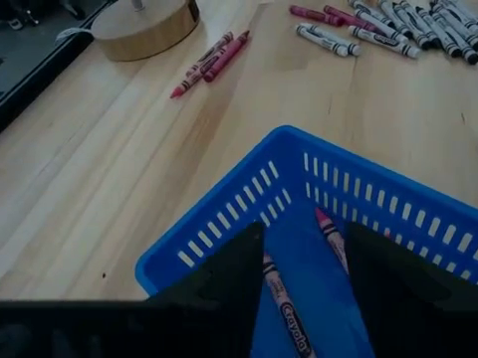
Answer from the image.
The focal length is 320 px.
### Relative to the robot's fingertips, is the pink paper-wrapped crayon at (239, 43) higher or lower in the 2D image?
higher

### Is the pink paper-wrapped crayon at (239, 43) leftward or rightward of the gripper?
left

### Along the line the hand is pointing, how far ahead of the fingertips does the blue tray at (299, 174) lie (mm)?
93 mm

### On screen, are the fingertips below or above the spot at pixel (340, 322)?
above

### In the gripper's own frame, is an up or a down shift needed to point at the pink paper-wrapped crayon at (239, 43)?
up

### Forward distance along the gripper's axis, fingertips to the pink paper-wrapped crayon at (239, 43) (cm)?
30.1 cm

